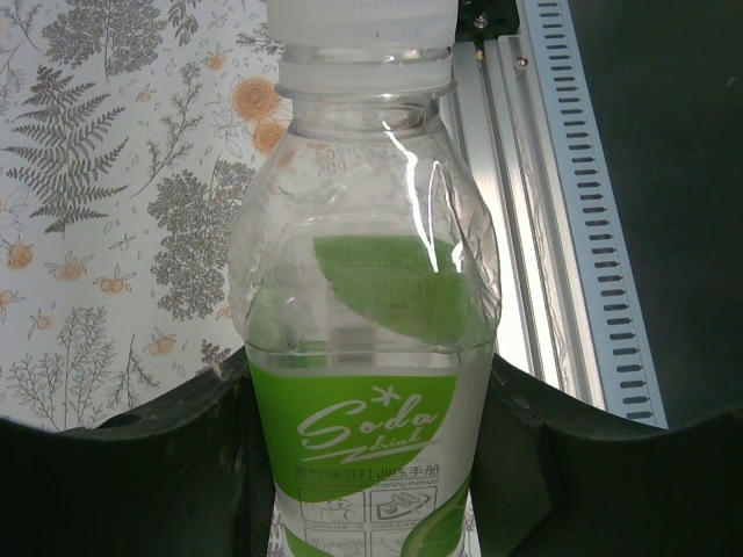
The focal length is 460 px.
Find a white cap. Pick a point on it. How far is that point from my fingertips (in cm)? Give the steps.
Where the fingertips would meet: at (370, 336), depth ≈ 14.9 cm
White cap: at (360, 17), depth ≈ 6.8 cm
Forward = object depth − fingertip depth = 6.8 − 14.9 = -8.1 cm
Right of the fingertips ≈ -0.2 cm
Down from the fingertips ≈ -5.8 cm
Distance = √(forward² + right² + down²) = √((-8.1)² + (-0.2)² + (-5.8)²) = 10.0 cm
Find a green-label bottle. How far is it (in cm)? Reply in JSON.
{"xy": [366, 348], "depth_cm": 8.3}
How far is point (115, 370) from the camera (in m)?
0.323
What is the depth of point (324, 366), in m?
0.083
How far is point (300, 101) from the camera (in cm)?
7.8
